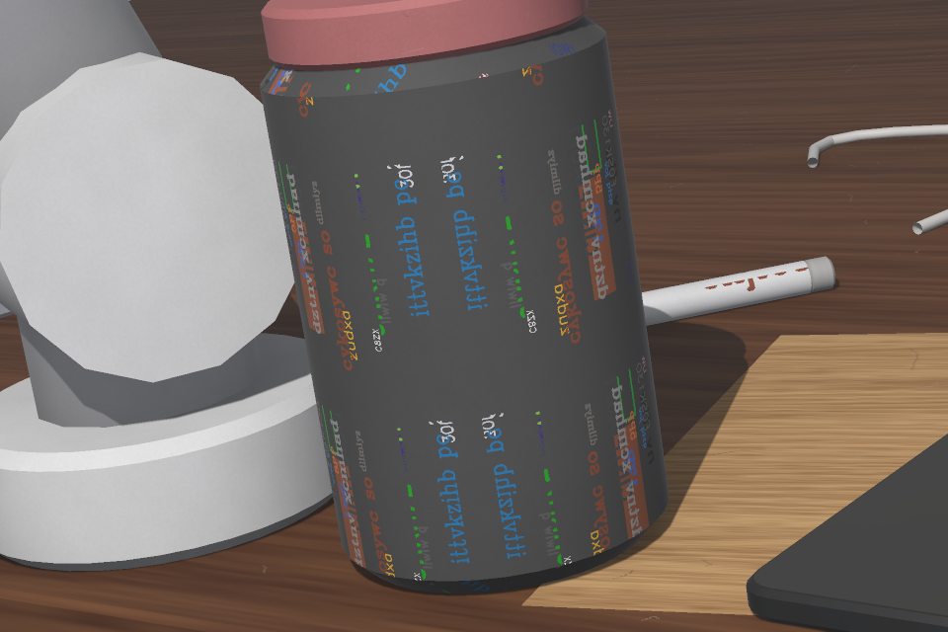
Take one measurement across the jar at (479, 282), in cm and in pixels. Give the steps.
True size ≈ 8.5 cm
Edge pixels: (299, 307), (636, 261)
Apparent size = √((636 − 299)² + (307 − 261)²) = 340 px
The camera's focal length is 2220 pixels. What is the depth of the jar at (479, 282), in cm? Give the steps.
Depth = focal length × true size / apparent size = 2220 × 8.5 / 340 = 55.5 cm
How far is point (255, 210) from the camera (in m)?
0.61
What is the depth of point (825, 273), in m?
0.77
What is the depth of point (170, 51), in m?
1.66
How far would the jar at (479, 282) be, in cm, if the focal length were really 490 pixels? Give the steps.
Depth = focal length × true size / apparent size = 490 × 8.5 / 340 = 12.2 cm
